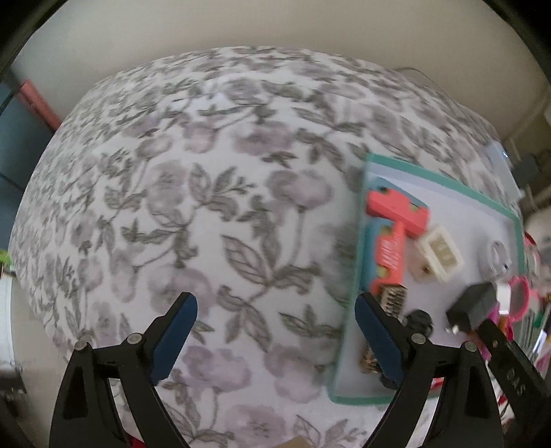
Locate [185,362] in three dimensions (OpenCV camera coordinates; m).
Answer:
(-0.088, 0.124, 0.169)

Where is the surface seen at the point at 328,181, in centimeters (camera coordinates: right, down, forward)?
(5.6, -5.9, 21.3)

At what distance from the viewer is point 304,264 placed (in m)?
0.191

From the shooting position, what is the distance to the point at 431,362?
0.163 feet

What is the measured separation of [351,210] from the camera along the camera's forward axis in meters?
0.203

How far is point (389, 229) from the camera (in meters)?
0.170

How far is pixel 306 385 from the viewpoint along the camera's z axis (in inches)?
6.22

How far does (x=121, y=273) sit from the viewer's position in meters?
0.199

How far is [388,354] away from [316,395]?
13.2cm

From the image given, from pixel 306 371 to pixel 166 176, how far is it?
264mm

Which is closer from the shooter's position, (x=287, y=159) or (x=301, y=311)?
(x=301, y=311)

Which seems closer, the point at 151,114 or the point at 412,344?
the point at 412,344

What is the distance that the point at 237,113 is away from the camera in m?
0.250

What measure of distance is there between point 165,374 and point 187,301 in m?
0.042

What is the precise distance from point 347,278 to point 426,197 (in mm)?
140

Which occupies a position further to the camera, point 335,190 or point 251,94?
point 251,94

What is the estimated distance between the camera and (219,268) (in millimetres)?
195
